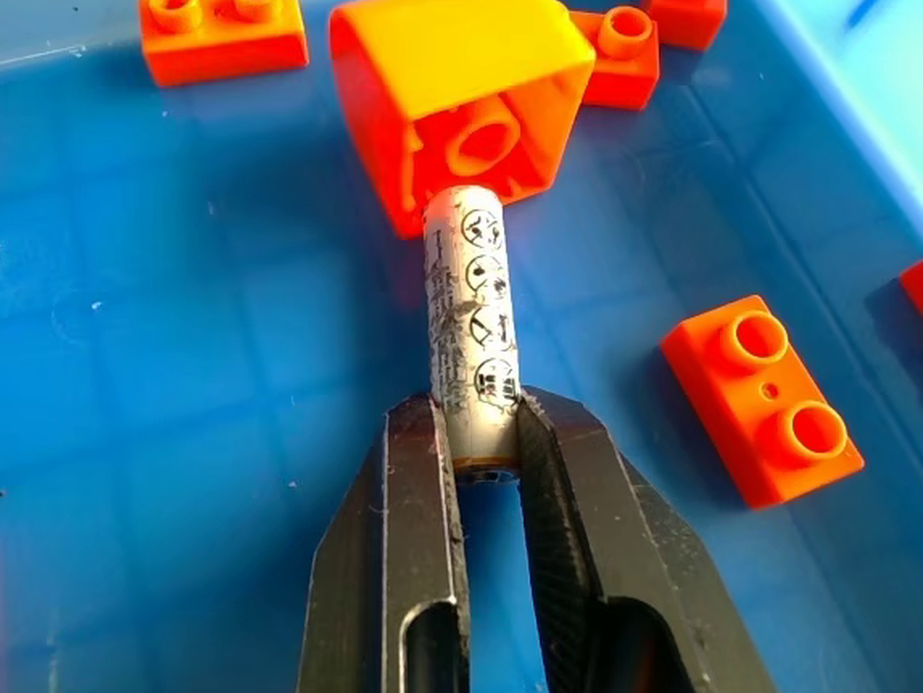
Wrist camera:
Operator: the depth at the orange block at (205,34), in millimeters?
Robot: Roughly 131mm from the viewpoint.
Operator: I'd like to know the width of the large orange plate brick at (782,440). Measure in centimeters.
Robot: Close to 1.8cm.
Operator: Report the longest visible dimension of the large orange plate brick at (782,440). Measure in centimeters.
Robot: 3.2cm or so.
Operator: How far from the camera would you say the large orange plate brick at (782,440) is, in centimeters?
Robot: Approximately 9.8cm.
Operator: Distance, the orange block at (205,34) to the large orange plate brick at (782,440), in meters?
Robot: 0.132m
